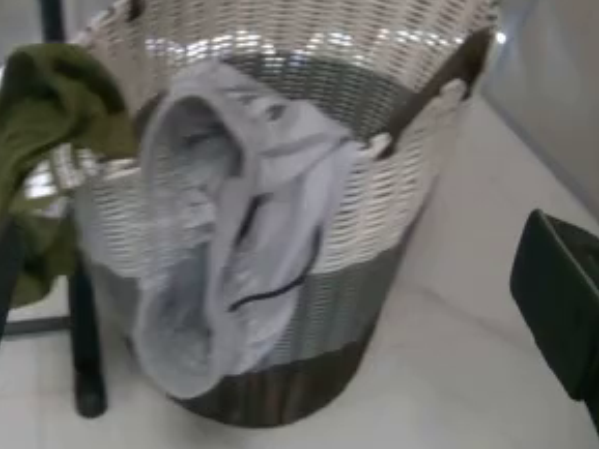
Operator: What distance separates the spot at (44, 73) from the camera? A rough figure will do.
Robot: 464 mm
Operator: Could you check if the spot at (398, 282) is closer to the camera than 630 mm? Write 1 for yes and 0 for no.
Robot: 0
Operator: What's the distance to the spot at (430, 236) from the camera position? A rough figure will do.
Robot: 1164 mm
Operator: Which of the spot at (463, 348) or the spot at (539, 3) is the shorter distance from the camera?
Robot: the spot at (463, 348)
